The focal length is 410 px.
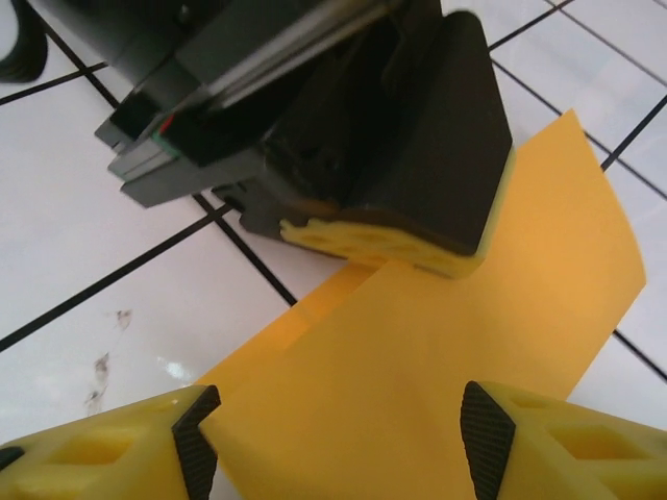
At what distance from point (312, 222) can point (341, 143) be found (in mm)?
19

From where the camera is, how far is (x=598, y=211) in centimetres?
17.8

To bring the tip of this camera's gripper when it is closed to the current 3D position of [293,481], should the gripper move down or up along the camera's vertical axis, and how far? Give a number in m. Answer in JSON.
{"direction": "down", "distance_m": 0.019}

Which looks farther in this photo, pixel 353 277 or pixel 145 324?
pixel 353 277

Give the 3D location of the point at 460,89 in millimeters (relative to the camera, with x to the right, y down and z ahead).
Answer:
(27, -35, 88)

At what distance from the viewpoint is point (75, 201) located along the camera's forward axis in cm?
16.1

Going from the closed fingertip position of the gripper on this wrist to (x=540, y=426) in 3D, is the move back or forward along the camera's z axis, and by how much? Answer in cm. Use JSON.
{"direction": "back", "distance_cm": 2.4}

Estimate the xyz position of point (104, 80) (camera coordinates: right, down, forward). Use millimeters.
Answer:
(-107, -81, 191)

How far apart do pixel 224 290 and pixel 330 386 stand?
7.0 centimetres

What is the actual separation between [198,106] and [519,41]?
27.3cm

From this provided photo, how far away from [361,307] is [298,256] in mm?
63

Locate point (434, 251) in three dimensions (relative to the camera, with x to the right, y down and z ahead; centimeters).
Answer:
(2.3, -0.1, 9.3)

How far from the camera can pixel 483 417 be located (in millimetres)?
81

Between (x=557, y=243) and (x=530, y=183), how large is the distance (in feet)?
0.085

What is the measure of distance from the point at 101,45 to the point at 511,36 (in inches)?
11.24

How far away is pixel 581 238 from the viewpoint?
16.8cm

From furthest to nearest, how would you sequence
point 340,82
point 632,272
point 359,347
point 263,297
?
point 632,272 → point 263,297 → point 359,347 → point 340,82

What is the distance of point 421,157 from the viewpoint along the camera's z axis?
0.260 feet

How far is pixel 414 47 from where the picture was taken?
3.40 inches

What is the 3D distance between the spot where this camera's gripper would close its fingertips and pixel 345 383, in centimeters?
1.2

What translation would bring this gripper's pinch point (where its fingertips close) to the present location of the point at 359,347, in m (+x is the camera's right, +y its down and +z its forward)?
(0.005, -0.010, 0.015)

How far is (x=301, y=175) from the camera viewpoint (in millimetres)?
68

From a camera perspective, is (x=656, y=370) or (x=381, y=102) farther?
(x=656, y=370)

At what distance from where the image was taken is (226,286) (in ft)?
0.513

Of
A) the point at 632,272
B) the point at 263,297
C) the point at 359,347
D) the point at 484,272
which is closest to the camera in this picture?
the point at 359,347

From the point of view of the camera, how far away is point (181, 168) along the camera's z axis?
0.081 metres
